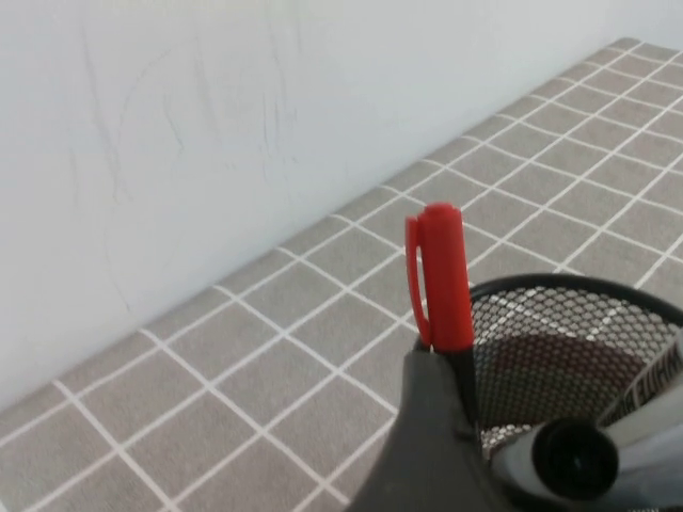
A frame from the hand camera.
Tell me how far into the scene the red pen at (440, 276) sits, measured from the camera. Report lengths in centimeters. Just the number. 18.1
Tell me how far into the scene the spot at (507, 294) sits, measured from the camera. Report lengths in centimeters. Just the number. 21.1
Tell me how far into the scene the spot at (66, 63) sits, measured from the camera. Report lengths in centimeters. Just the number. 27.0
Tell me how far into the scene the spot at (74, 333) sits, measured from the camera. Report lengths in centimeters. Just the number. 32.6
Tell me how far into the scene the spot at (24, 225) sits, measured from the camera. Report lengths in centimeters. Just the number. 28.6
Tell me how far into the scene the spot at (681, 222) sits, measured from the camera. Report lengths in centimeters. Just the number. 39.9
